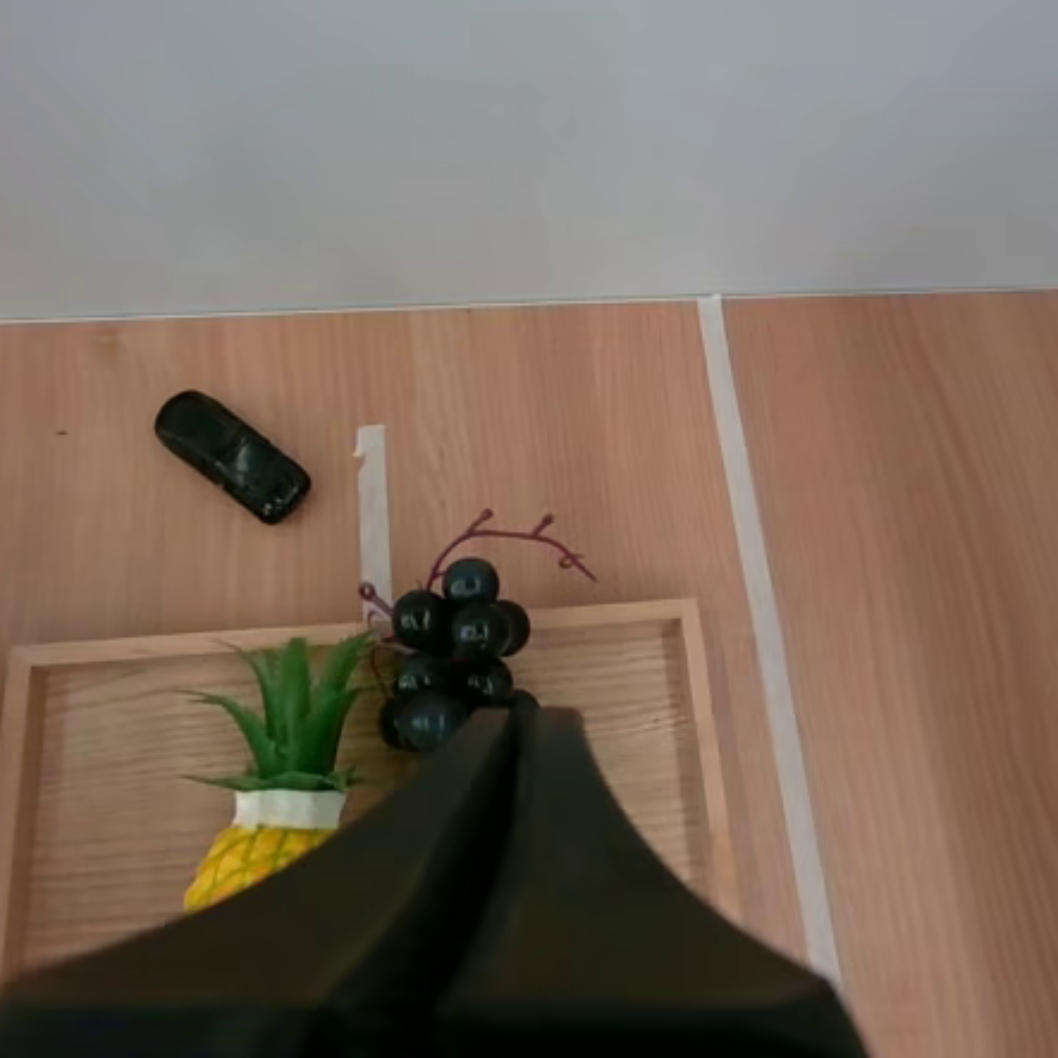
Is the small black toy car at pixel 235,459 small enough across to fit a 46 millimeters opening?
Yep
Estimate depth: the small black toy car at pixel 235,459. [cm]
Depth: 37.8 centimeters.
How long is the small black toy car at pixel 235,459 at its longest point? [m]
I'd put the small black toy car at pixel 235,459 at 0.069 meters.
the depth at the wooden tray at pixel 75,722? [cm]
Roughly 34.8 centimeters.
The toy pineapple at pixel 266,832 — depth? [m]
The camera is 0.300 meters from the toy pineapple at pixel 266,832.
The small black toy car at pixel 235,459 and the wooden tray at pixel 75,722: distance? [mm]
It comes to 116 millimeters.
